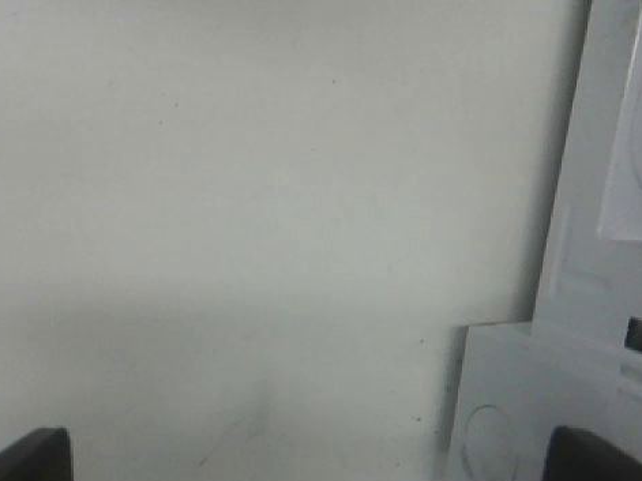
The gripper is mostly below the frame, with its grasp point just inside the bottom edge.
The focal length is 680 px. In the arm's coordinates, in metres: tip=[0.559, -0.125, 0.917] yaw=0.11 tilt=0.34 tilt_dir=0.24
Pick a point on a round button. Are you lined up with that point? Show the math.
Round button: pixel (488, 450)
Spot straight below the gripper: (160, 251)
Error right in the image ~ 0.126 m
Error up in the image ~ -0.084 m
Image right, in the arm's axes = (cos(yaw), sin(yaw)) = (cos(0.11), sin(0.11)) = (0.994, 0.110)
Image up, in the arm's axes = (-sin(yaw), cos(yaw)) = (-0.110, 0.994)
Move = error right * image right + error up * image up = 0.126 * (0.994, 0.110) + (-0.084) * (-0.110, 0.994) = (0.134, -0.070) m
Target = tip + move = (0.559, -0.125) + (0.134, -0.070) = (0.693, -0.195) m
Distance to move = sqrt(0.134**2 + (-0.070)**2) = 0.151 m
Lined up (within 0.02 m)? 0.151 >= 0.02, so no
